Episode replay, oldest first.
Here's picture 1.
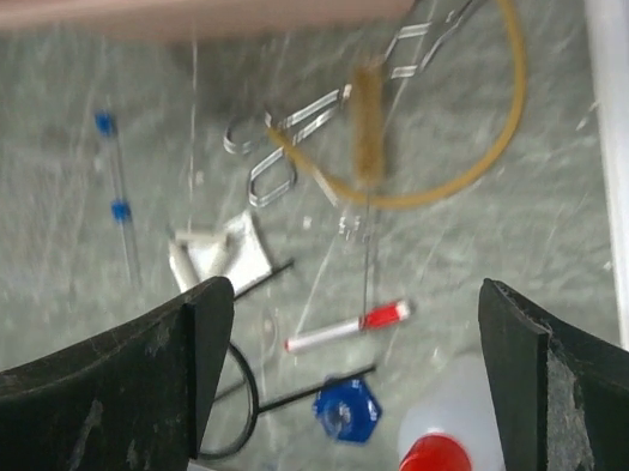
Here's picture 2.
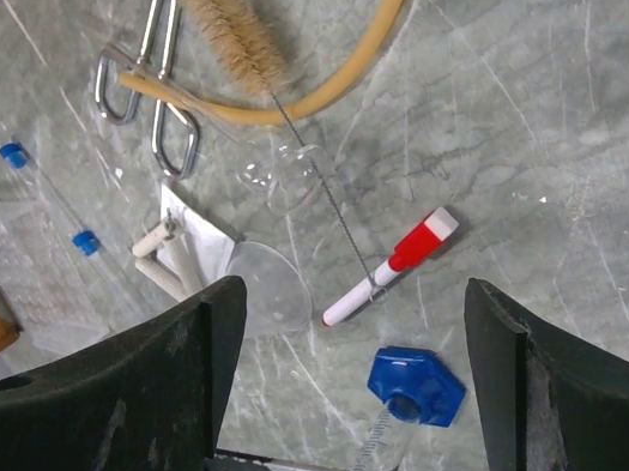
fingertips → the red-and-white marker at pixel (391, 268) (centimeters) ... 9.6
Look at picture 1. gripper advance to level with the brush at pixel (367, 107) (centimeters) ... 23.6
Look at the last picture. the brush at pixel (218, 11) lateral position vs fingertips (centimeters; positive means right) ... -5.9
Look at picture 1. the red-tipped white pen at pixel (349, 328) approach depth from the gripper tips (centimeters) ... 11.6
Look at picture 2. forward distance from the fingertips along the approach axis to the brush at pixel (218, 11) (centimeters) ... 12.1
